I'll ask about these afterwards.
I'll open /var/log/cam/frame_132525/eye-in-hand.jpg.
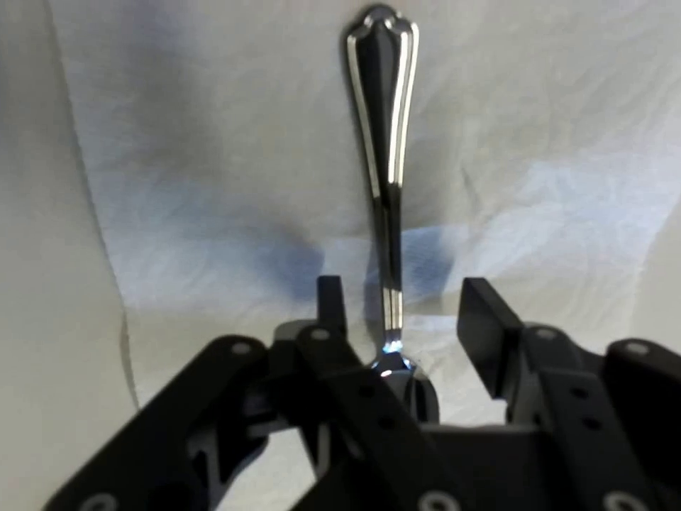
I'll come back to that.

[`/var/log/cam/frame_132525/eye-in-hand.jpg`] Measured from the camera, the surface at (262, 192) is 0.16 meters away.
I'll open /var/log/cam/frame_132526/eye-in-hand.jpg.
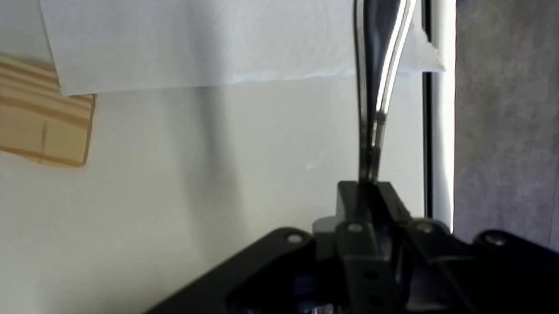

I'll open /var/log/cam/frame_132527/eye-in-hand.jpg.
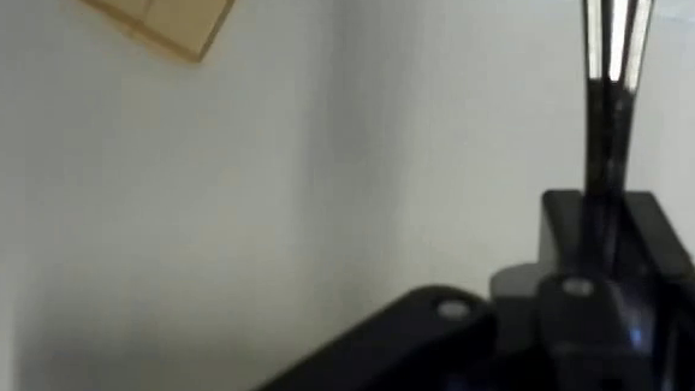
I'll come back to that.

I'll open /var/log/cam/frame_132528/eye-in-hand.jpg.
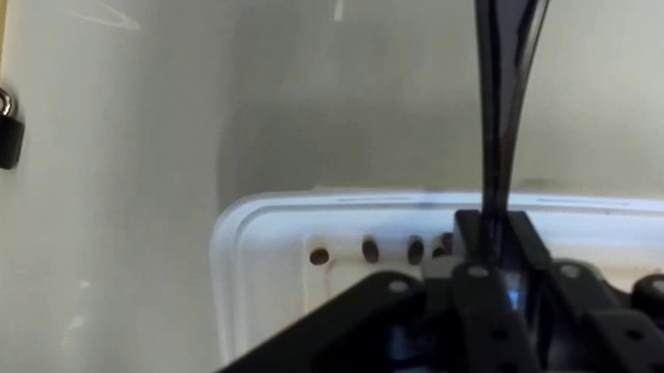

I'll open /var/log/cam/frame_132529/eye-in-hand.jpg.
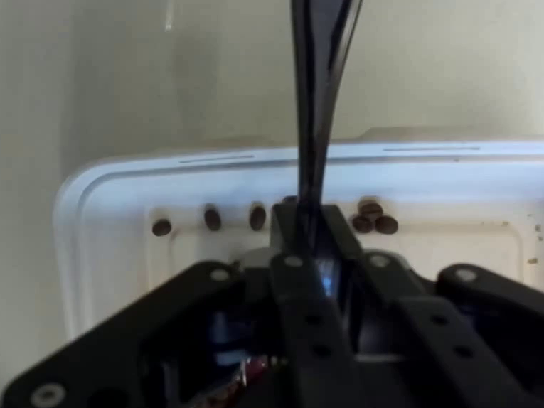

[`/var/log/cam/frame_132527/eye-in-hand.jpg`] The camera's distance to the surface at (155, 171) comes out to 0.35 meters.
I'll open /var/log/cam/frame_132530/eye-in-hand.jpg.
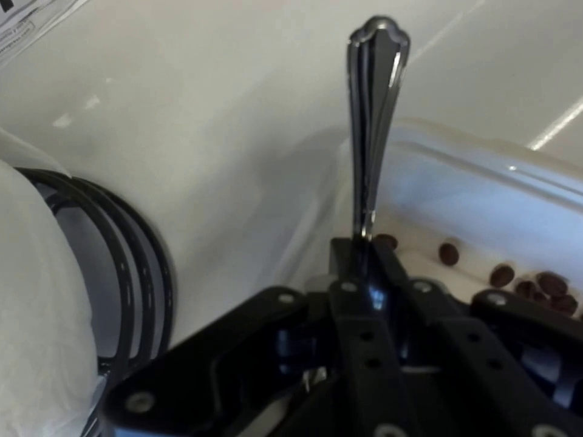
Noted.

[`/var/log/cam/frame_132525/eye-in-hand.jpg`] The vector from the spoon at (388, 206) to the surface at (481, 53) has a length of 0.05 meters.
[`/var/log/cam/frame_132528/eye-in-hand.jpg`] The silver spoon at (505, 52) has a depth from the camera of 0.15 meters.
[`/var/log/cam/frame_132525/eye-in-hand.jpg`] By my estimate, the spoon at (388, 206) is 0.16 meters from the camera.
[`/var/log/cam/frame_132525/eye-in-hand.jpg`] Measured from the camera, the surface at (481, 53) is 0.15 meters away.
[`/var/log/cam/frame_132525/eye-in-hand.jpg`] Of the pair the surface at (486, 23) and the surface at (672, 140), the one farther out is the surface at (672, 140).
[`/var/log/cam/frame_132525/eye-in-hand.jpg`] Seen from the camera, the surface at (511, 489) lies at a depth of 0.08 meters.
